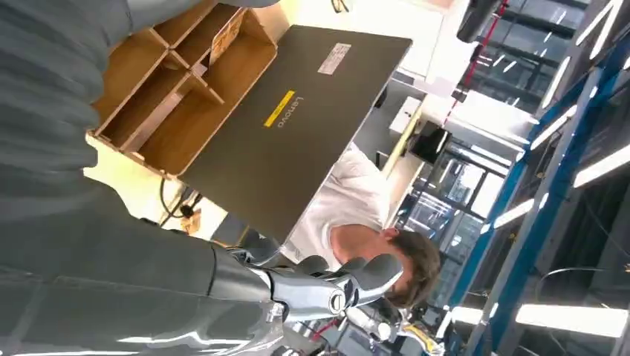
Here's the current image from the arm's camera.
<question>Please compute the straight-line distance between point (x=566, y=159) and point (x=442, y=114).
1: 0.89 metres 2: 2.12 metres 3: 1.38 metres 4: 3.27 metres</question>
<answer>2: 2.12 metres</answer>
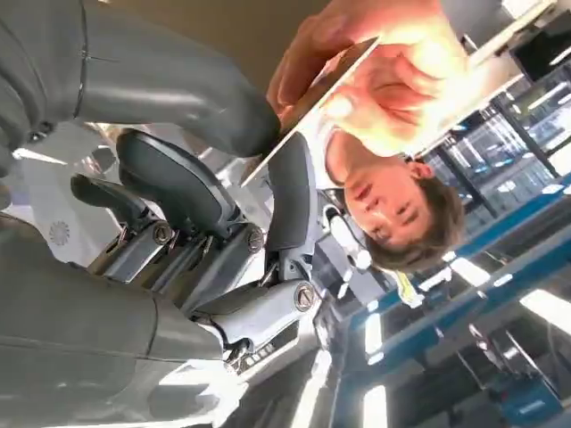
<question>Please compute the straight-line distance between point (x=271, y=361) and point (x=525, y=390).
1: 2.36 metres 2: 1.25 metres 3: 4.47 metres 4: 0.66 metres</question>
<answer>3: 4.47 metres</answer>
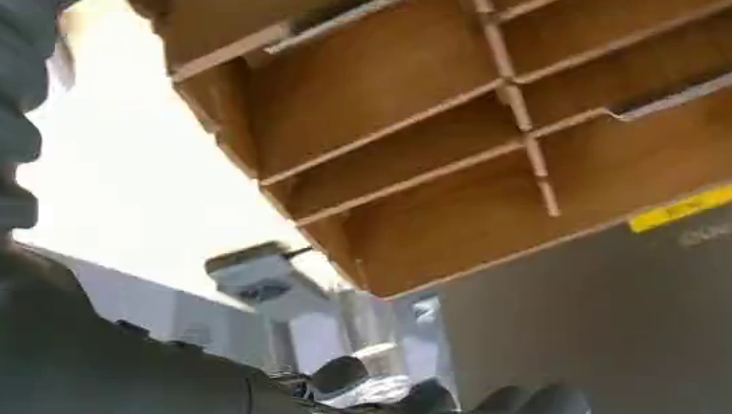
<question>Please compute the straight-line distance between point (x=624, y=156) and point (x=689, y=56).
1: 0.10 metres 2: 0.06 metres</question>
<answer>2: 0.06 metres</answer>
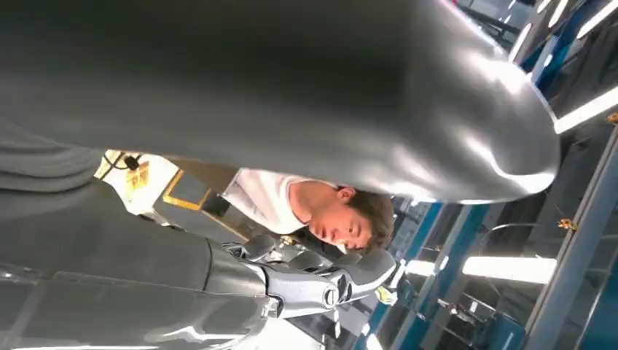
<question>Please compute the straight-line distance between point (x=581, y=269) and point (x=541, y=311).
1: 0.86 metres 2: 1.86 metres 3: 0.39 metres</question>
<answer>3: 0.39 metres</answer>
